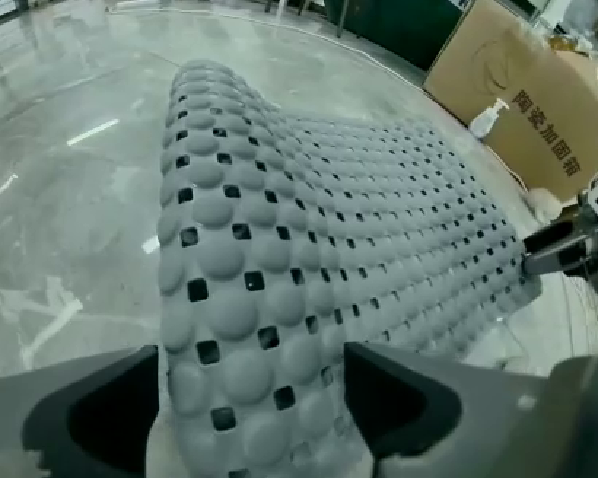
Operator: From where this photo was taken, how far away is the spot at pixel column 94, row 315?
A: 10 cm
B: 6 cm
Robot: A
Operator: Range to the spot at pixel column 153, row 247?
A: 6 cm
B: 29 cm
C: 14 cm
Robot: C
Operator: Estimate, in the real 3D scene, the distance from the spot at pixel column 94, row 315 to the spot at pixel column 296, row 101.
A: 37 cm
B: 25 cm
Robot: A
Operator: Compute the depth of the spot at pixel column 95, row 89 in camera coordinates.
A: 19 cm
B: 39 cm
Robot: A
Operator: In this image, which is closer: the spot at pixel column 435, row 201 or the spot at pixel column 123, row 123?
A: the spot at pixel column 435, row 201
B: the spot at pixel column 123, row 123
Robot: B
Operator: I need to know: is the spot at pixel column 296, row 101 over 19 cm from the camera?
A: No
B: Yes
Robot: B
Operator: Taking depth into account, what's the distance between the spot at pixel column 153, row 247 and the spot at pixel column 123, row 123?
A: 4 cm
B: 2 cm
C: 17 cm
D: 8 cm
Robot: C
